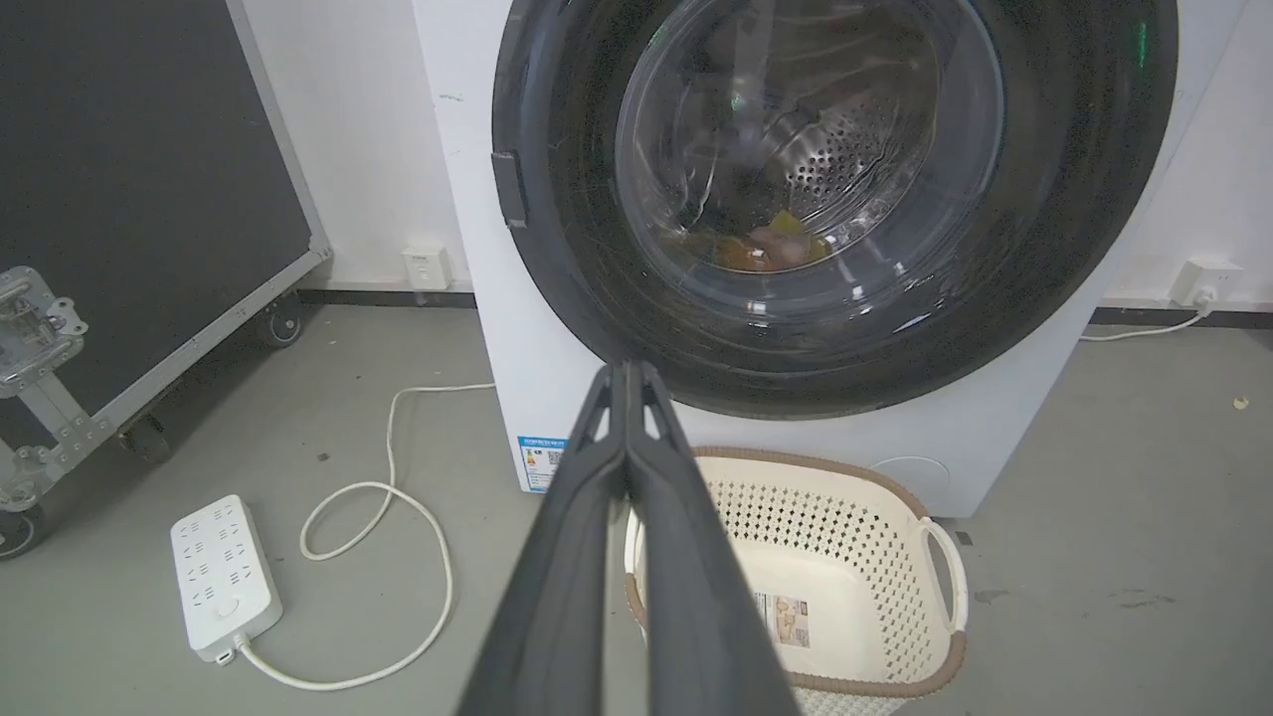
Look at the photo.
[INFO] the washing machine @ (802, 195) depth from viewpoint: 45.3 centimetres.
[INFO] grip width for the white power strip @ (232, 608): 10.8 centimetres.
[INFO] distance camera to the white power strip @ (232, 608): 57.1 centimetres.
